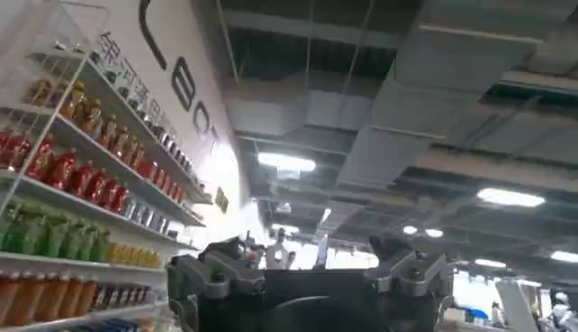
[request] What's the distance from my viewpoint to the point at <421, 125>?
[A] 26.9 ft
[B] 13.6 ft
[reply] [B]
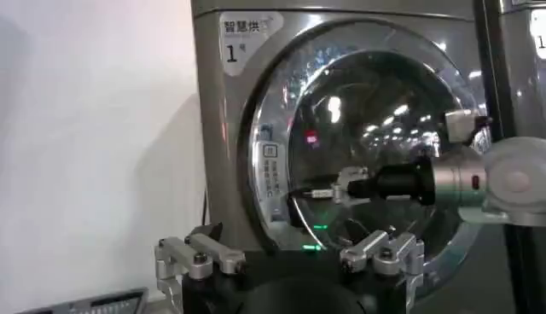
[request] What's the distance from my viewpoint to the point at <103, 282>?
[A] 1.0 ft
[B] 1.9 ft
[C] 0.5 ft
[D] 3.8 ft
[reply] [D]
